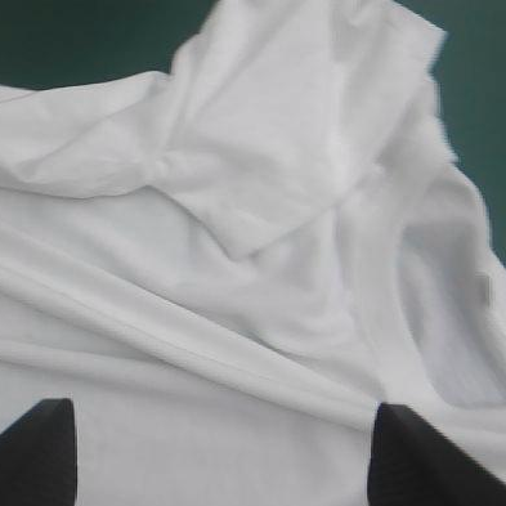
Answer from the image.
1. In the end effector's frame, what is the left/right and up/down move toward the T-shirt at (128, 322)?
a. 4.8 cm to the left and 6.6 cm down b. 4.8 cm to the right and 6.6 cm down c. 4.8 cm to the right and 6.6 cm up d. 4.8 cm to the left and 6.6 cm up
a
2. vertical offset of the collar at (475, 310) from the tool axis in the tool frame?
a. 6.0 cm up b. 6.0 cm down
b
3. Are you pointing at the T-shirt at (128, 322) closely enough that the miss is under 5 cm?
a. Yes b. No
b
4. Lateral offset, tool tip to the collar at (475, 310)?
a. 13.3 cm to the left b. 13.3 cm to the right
b
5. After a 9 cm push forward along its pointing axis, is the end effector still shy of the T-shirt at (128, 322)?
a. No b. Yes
b
